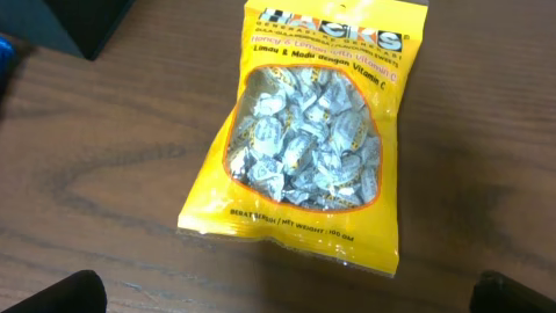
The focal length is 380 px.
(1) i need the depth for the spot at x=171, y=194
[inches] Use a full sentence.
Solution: The distance from the camera to the spot at x=171, y=194 is 8.2 inches.
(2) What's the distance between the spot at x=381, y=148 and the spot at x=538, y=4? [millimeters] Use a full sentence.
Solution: Measured in 3D, the distance from the spot at x=381, y=148 to the spot at x=538, y=4 is 185 millimeters.
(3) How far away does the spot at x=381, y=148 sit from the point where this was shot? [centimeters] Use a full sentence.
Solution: In camera coordinates, the spot at x=381, y=148 has a depth of 19.6 centimeters.
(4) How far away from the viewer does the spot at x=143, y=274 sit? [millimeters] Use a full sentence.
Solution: The spot at x=143, y=274 lies at roughly 193 millimeters from the camera.
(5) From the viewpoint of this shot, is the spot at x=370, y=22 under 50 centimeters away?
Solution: yes
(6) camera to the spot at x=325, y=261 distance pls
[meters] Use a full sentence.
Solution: Seen from the camera, the spot at x=325, y=261 lies at a depth of 0.197 meters.
